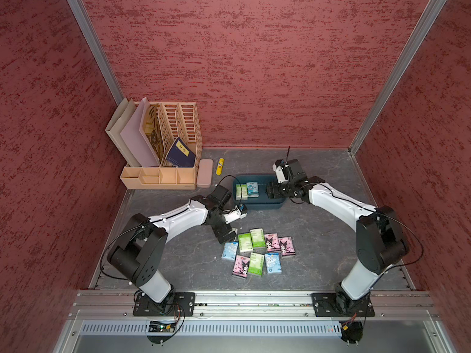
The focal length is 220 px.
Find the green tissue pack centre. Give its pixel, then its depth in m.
(257, 235), 0.886 m
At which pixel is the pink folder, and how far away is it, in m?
(141, 151), 0.988 m
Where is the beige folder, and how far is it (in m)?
(122, 115), 0.931 m
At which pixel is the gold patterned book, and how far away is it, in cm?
(153, 130), 103.1 cm
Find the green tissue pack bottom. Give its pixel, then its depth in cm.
(256, 262), 82.2 cm
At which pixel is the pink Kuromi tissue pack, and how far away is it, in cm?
(272, 244), 86.8 cm
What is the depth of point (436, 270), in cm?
74.8
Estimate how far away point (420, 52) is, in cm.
82.5
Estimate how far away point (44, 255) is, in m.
0.640
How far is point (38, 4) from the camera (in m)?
0.642
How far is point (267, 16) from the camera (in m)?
0.768
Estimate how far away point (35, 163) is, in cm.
60.9
